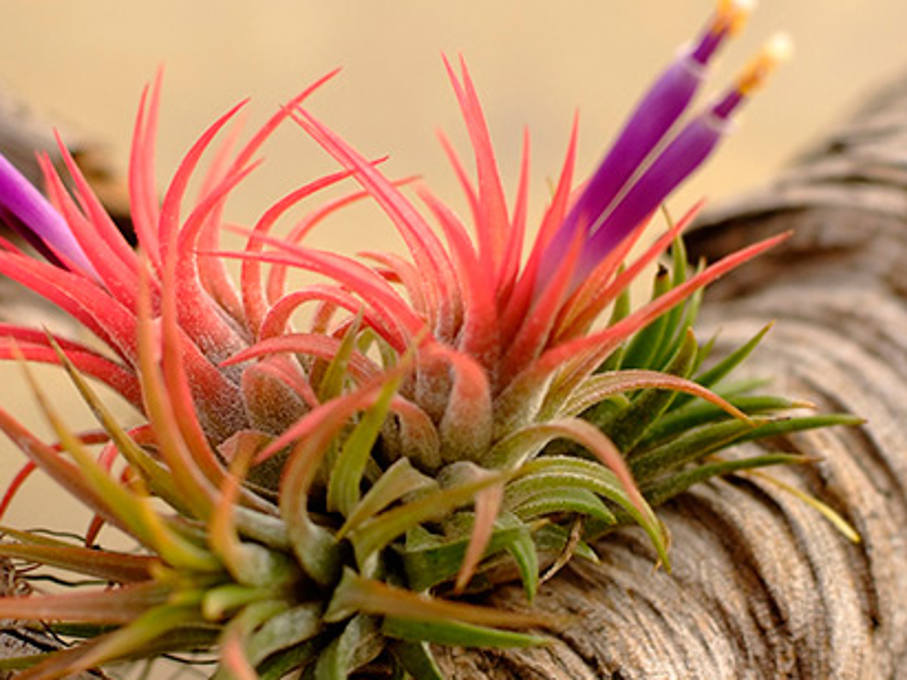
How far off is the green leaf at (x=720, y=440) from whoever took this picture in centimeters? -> 22.6 cm
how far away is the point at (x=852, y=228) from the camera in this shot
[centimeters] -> 28.9 cm
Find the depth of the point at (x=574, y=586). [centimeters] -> 22.4 cm
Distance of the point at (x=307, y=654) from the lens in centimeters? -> 19.6 cm
